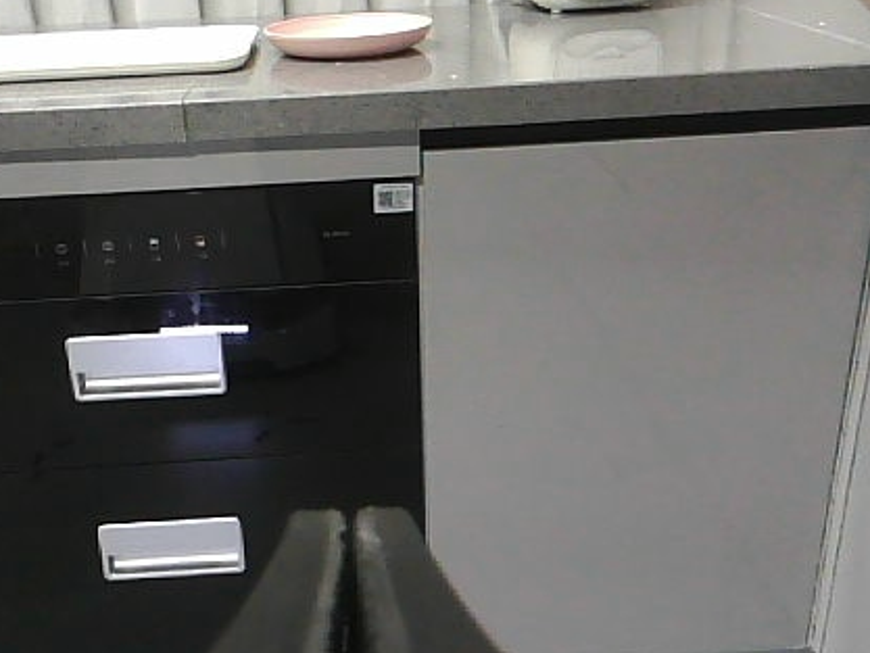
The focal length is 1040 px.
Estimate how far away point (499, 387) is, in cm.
113.4
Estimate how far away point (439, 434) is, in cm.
115.9
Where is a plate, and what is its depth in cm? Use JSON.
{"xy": [355, 38], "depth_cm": 112.3}
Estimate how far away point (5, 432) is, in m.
1.151
